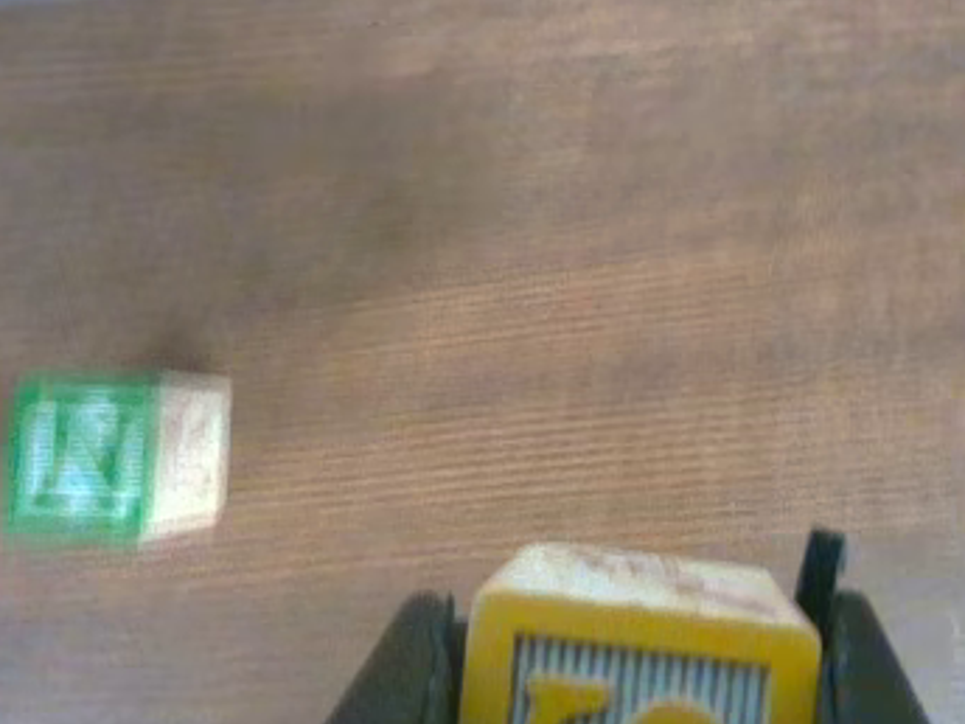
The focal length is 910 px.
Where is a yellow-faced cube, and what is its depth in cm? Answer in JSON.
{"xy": [643, 655], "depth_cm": 6.8}
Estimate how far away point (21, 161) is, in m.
0.22
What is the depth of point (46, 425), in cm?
17.7
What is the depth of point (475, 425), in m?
0.20
